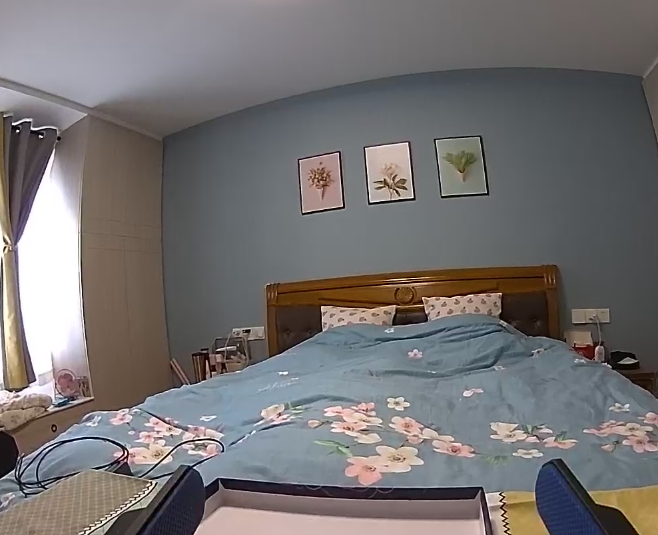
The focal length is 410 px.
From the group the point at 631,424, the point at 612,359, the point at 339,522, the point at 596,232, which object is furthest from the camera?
the point at 596,232

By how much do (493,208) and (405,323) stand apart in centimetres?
88.7

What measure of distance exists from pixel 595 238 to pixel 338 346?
1.67 m

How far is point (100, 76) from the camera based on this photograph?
81.13 inches

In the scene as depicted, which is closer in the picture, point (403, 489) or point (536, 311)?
point (403, 489)

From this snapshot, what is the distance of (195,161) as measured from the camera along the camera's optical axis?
9.993 feet

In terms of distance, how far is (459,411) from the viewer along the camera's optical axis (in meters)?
0.96

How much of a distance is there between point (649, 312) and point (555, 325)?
0.69m

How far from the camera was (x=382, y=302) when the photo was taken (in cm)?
238.6

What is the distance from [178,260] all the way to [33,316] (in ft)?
3.93

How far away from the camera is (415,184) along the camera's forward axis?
248.8cm

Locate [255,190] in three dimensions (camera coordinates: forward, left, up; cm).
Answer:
(284.2, 51.9, 55.7)

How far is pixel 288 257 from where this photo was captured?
8.925 ft

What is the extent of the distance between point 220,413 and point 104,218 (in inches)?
77.96

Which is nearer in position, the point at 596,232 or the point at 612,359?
the point at 612,359

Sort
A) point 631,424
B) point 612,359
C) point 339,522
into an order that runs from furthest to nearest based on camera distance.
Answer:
point 612,359
point 631,424
point 339,522

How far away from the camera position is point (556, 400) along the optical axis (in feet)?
3.11

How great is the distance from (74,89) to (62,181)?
663mm

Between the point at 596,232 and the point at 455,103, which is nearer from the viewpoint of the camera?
the point at 596,232

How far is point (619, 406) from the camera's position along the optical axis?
818mm

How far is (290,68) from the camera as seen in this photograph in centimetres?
243.9

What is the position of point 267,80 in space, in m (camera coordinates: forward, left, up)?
(2.561, 0.431, 1.286)

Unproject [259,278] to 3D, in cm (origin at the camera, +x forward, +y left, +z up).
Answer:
(277.9, 47.4, -6.4)
